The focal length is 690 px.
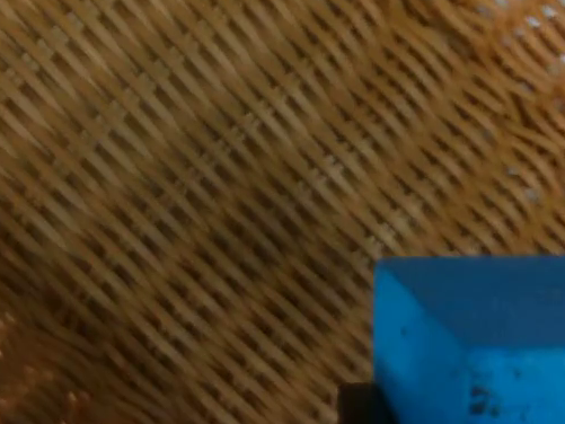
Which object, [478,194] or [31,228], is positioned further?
[478,194]

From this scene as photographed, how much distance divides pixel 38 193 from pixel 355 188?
0.084m

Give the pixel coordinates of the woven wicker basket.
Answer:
(122, 183)

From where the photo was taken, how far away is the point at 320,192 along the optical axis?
191 mm

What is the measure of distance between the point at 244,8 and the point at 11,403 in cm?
11.7

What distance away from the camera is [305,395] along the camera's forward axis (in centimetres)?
18.4

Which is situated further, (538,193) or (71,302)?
(538,193)

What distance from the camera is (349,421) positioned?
9.8 centimetres

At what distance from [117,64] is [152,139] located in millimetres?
21

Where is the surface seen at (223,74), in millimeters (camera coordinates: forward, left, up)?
(188, 16, 37)

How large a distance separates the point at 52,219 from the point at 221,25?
0.225 feet

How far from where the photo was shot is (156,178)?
0.595 ft

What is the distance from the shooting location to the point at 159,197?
0.598 ft

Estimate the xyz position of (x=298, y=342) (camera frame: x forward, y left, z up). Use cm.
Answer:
(18.5, -0.4, -3.5)

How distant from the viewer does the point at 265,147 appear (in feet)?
0.619

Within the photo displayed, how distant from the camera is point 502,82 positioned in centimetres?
20.2

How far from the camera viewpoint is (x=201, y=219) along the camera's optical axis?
184 mm

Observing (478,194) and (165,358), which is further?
(478,194)
